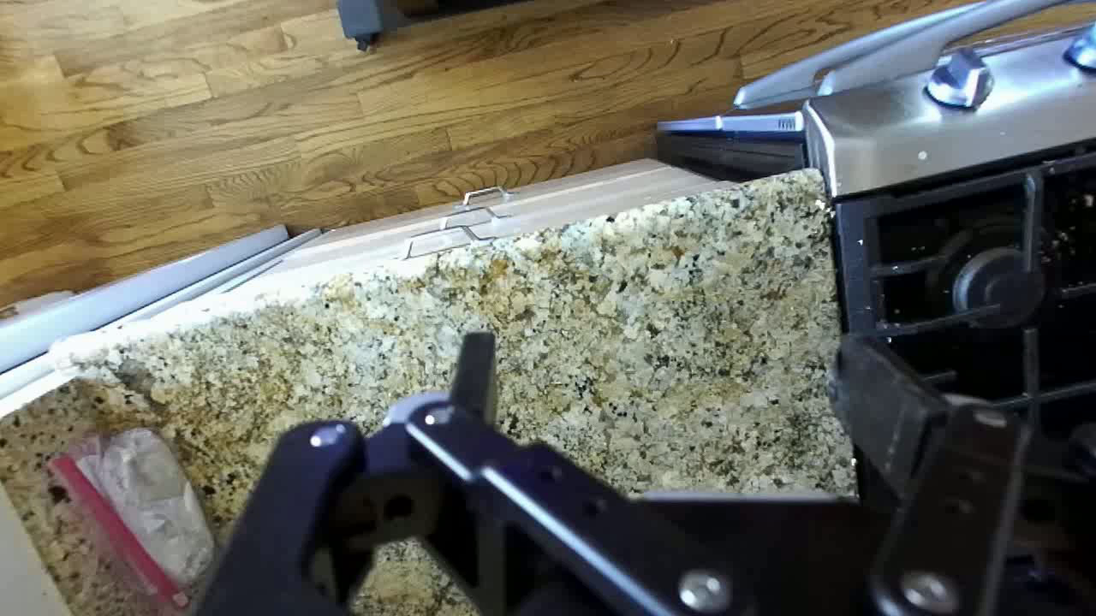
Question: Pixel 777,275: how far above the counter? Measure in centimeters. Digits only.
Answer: 0.0

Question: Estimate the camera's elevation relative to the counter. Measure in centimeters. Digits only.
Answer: 58.1

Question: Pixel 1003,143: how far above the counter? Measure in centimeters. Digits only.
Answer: 1.8

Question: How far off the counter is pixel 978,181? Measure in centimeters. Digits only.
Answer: 1.7

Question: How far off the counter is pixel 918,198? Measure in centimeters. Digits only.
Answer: 1.7

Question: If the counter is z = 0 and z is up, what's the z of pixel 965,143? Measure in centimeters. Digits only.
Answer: 1.7

